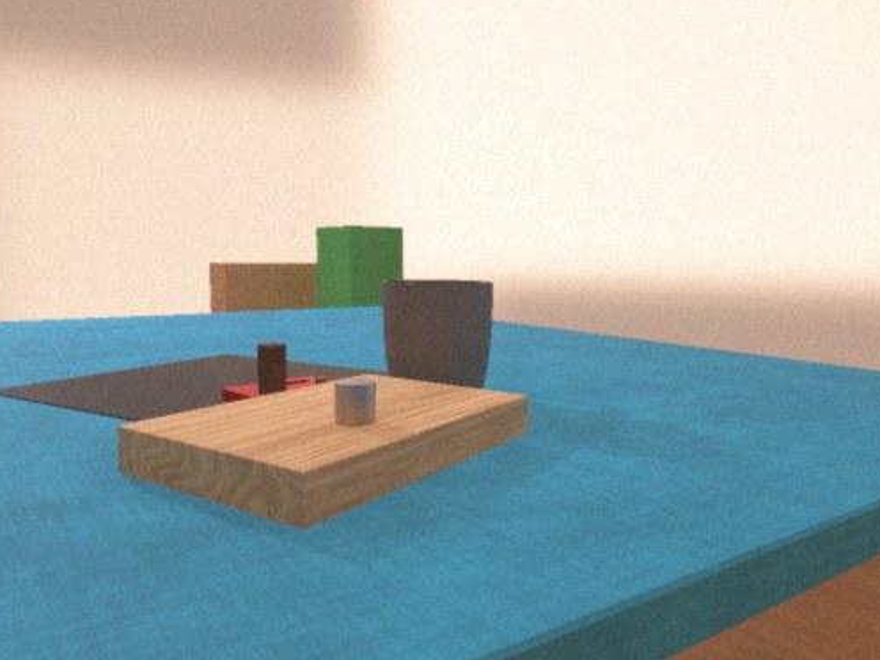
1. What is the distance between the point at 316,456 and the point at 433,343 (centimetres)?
21
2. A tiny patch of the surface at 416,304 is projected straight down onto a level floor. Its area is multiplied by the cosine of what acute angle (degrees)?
89
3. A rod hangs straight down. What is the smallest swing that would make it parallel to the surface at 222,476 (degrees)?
0
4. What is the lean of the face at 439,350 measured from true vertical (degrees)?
5
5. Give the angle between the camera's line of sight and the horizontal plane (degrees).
6
